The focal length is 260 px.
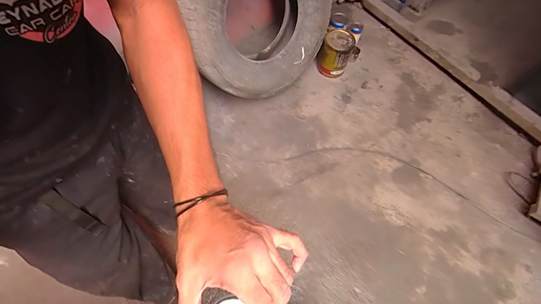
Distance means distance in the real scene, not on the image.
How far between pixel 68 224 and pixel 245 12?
136.3 cm

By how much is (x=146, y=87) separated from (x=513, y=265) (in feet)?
4.938

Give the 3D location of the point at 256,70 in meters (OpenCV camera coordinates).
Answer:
(-0.070, -0.396, 1.277)

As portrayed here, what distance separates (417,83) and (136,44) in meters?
1.628

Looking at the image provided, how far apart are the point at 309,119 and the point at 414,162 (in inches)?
22.48

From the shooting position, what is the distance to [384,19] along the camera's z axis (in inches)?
66.44

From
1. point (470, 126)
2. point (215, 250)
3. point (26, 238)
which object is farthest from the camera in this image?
point (470, 126)

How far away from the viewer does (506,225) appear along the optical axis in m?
1.174

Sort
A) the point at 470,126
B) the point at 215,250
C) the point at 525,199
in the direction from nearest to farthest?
the point at 215,250 → the point at 525,199 → the point at 470,126

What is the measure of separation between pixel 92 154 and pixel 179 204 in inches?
10.93

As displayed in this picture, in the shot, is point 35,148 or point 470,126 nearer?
point 35,148

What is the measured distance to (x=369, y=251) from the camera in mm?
1112

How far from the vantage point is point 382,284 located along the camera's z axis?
3.470 ft

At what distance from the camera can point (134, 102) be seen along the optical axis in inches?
19.82

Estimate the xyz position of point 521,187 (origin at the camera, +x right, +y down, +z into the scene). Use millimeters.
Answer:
(1194, 170, 1244)

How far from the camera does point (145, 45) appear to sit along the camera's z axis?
277 mm

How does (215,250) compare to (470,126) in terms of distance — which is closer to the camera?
(215,250)

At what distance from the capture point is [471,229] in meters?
1.164

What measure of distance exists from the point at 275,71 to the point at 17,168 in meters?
1.151

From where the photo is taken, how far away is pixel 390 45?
1.690 meters

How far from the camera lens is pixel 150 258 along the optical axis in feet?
2.707

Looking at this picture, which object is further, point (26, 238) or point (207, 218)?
point (26, 238)

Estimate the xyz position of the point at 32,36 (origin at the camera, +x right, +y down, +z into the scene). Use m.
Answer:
(-0.205, -0.100, 0.226)
